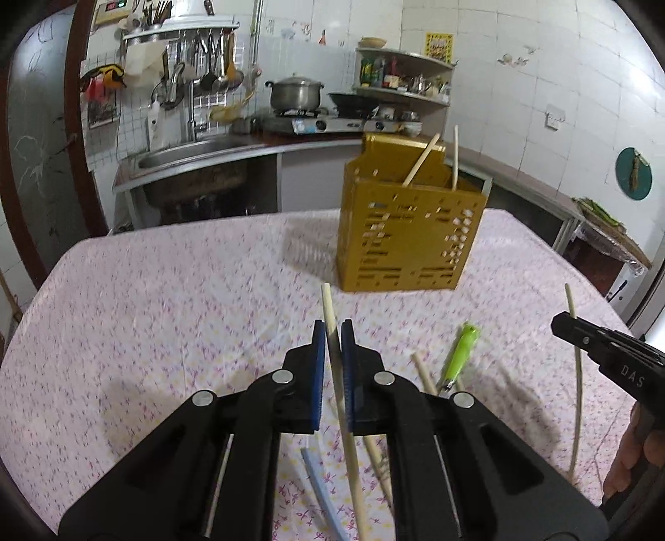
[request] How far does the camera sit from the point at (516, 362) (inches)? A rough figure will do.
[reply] 8
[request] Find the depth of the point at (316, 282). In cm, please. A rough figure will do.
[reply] 30
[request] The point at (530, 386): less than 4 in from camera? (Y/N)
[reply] N
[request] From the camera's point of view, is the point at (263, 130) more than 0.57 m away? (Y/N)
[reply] Y
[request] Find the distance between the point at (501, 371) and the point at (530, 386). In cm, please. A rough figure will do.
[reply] 4
